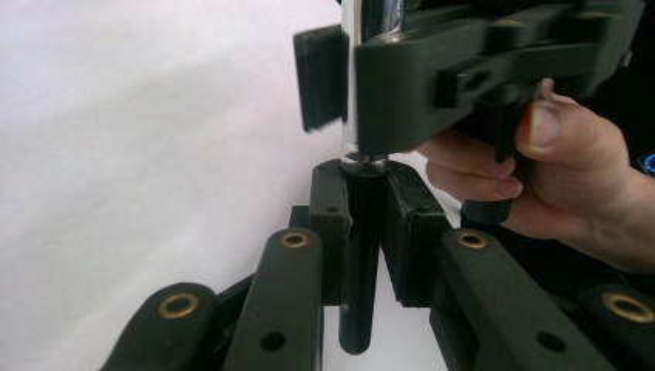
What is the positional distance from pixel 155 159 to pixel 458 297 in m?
0.15

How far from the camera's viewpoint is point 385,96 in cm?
6.1

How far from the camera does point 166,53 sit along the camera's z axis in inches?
7.75

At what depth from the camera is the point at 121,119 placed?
159 mm

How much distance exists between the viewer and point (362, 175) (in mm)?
89

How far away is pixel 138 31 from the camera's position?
192 mm

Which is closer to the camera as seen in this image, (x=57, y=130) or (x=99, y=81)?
(x=57, y=130)

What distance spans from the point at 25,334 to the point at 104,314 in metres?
0.02

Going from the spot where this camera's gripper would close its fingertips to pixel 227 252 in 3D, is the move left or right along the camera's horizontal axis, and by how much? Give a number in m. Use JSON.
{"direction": "left", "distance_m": 0.058}

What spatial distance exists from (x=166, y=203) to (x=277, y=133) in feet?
0.30

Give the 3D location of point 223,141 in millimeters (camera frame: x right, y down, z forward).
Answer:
(-60, -26, 193)

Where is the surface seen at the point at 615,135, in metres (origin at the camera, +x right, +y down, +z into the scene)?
(0.120, -0.021, 0.139)

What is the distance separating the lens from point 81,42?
0.17m

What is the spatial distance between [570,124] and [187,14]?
23.1 cm

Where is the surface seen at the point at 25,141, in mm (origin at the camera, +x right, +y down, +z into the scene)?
(-117, -17, 129)

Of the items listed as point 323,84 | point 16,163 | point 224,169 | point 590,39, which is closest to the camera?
point 323,84

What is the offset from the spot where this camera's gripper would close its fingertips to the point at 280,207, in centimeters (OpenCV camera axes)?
(-3.7, 1.1, 8.4)

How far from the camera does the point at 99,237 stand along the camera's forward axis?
0.13 metres

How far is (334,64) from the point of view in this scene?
77 millimetres

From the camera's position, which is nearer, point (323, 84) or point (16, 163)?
point (323, 84)

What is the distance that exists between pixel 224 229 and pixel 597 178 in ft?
0.57

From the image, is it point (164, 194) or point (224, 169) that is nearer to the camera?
point (164, 194)

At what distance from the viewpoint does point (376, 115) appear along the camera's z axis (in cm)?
6.2

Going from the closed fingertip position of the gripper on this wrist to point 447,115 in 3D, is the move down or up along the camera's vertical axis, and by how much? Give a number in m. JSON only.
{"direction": "up", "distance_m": 0.021}

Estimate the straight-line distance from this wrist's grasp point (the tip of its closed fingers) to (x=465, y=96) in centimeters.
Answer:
4.4

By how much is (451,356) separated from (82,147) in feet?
0.52

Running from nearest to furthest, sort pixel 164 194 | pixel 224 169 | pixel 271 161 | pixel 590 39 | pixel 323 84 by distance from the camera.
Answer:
pixel 323 84 → pixel 590 39 → pixel 164 194 → pixel 224 169 → pixel 271 161
